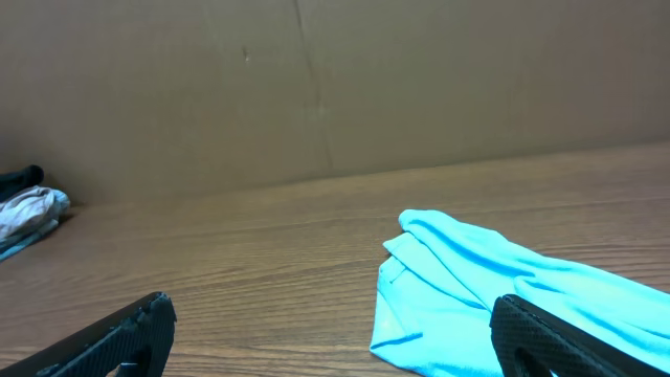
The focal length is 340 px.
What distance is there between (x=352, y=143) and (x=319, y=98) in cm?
10.0

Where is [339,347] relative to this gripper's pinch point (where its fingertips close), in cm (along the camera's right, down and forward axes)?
(0.7, 10.9, 21.0)

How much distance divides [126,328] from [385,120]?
0.56 m

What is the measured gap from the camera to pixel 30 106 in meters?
0.64

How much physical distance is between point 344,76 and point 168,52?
0.984ft

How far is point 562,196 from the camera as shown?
0.45 meters

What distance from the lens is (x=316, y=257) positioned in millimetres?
434

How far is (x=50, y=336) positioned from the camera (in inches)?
15.21

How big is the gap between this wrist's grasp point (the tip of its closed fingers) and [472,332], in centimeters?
24.9

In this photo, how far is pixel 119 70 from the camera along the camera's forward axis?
0.59 m

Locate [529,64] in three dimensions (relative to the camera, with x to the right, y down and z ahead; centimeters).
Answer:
(31.0, -19.3, 52.9)

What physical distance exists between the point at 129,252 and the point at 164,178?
0.21 meters

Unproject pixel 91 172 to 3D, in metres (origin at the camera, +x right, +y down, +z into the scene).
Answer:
(-0.506, -0.031, 0.709)

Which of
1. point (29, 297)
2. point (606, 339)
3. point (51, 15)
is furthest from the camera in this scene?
point (51, 15)

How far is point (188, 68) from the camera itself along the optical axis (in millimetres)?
577

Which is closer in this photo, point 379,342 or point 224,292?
point 379,342

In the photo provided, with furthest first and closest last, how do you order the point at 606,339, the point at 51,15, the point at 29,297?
1. the point at 51,15
2. the point at 29,297
3. the point at 606,339

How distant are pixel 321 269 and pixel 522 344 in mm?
341

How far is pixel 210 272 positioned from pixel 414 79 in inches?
16.83

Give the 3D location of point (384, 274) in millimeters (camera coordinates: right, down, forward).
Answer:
(58, 96, 372)

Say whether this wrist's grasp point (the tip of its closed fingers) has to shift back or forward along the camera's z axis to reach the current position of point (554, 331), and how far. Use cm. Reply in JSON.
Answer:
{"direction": "back", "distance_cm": 2.4}

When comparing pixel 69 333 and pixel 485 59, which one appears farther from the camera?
pixel 485 59

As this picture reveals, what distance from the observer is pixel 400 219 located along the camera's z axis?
43.8 centimetres

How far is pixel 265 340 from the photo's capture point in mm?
328

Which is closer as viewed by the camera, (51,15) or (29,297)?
(29,297)

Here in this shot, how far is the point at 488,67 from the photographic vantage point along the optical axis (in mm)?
536

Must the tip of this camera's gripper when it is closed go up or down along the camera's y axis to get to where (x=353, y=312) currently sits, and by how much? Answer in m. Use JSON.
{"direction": "down", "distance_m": 0.091}
